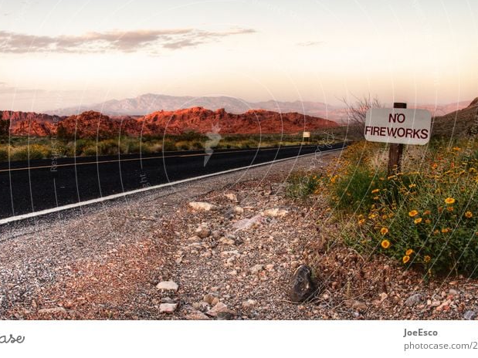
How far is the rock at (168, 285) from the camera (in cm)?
394.5
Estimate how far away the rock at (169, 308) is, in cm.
358.4
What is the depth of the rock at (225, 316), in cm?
359.4
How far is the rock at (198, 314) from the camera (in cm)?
359.4
